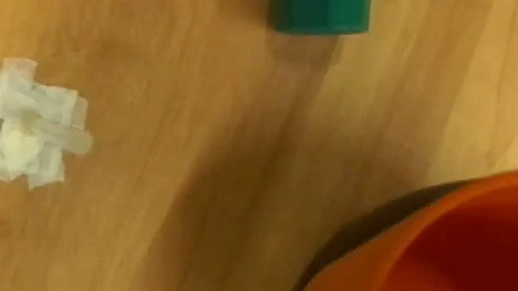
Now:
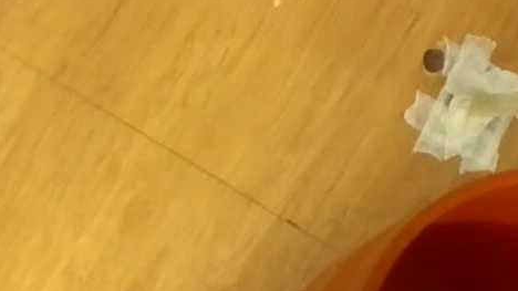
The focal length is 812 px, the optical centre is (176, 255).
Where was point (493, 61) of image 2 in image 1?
[36, 79]
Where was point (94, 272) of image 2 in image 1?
out of view
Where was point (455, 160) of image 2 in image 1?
[22, 179]
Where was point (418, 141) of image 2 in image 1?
out of view
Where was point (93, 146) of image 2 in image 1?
out of view
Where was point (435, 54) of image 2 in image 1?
out of view
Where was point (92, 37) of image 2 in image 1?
out of view
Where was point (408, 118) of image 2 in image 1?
out of view
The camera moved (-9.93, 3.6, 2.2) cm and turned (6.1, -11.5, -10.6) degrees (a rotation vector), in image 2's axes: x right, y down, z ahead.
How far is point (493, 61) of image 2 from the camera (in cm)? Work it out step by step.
Same point in image 1: (36, 79)
Lens distortion: small
With the camera's turn undone = (36, 79) rotated by (-6.1, 11.5, 10.6) degrees = (226, 162)
Parallax in x = 226 - 493 = -267 px
Pixels from centre = 226 - 176 = 50 px
Depth = (focal length * move right - pixels from centre * move ahead) / parallax = (812 * (-9.93) - 50 * 2.2) / (-267) = (-8063.16 - 110) / (-267) = -8173.16 / (-267) = 30.6 cm
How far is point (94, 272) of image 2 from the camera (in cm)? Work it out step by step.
Same point in image 1: out of view, so can't triangulate
Estimated depth ≈ 29.4 cm
